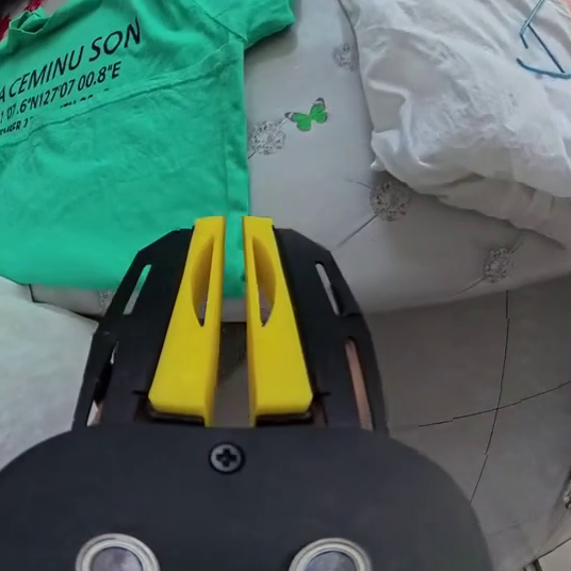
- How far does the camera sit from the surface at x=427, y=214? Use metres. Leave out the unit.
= 0.243
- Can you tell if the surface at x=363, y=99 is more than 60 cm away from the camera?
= no
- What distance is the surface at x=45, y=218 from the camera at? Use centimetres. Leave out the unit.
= 27.5
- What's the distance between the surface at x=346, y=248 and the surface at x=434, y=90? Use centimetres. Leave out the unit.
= 14.1
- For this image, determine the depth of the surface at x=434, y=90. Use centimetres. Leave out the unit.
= 17.2
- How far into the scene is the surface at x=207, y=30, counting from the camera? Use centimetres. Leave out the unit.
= 23.7
